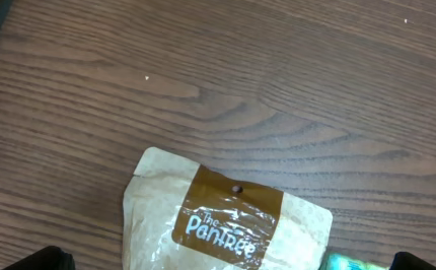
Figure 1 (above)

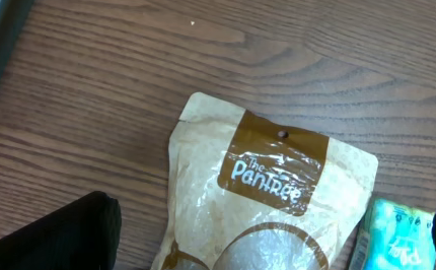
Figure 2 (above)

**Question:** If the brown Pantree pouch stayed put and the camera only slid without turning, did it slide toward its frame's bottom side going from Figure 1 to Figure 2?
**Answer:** Yes

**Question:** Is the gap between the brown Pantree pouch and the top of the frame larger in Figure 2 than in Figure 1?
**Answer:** No

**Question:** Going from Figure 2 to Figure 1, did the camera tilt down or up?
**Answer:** Up

